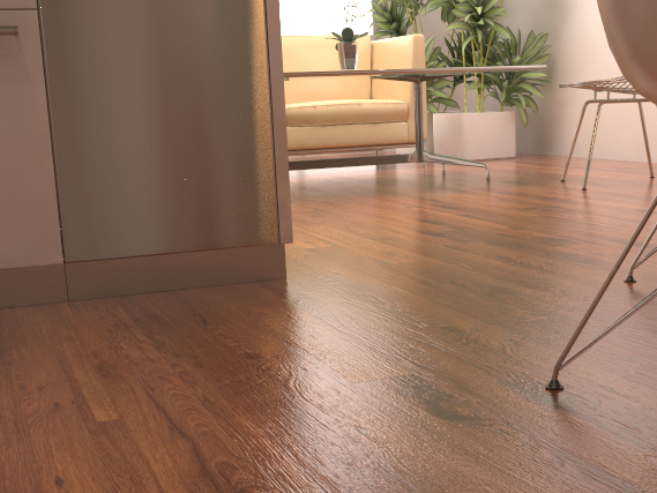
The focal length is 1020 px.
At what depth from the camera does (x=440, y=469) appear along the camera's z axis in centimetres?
122

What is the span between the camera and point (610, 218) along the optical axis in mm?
3480

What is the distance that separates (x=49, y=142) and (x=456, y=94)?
6.13 metres

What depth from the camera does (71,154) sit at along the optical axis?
7.83ft

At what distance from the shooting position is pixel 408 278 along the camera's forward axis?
8.27ft

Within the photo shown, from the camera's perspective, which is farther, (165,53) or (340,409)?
(165,53)

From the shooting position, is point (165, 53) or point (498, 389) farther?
point (165, 53)

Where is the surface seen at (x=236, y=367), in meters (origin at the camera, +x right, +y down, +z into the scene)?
(-0.16, 0.21, 1.75)

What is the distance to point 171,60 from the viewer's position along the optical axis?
2.43m

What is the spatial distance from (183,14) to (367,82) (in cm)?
435

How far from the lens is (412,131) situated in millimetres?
6202

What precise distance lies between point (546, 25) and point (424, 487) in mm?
6088

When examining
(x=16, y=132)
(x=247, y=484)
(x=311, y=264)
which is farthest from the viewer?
(x=311, y=264)

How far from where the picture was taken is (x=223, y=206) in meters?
2.51

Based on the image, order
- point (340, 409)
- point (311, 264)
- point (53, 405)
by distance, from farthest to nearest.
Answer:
point (311, 264) → point (53, 405) → point (340, 409)

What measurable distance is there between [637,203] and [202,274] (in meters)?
2.03

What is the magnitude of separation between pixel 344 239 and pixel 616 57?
1.94 m

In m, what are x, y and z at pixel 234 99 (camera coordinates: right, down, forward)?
(-0.22, -0.35, 2.49)

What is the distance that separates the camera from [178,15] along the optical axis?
243 cm

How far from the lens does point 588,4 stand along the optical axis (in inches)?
251

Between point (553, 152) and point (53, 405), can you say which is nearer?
point (53, 405)

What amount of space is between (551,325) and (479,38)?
473 cm

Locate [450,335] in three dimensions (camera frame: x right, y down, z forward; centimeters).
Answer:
(23, 17, 191)
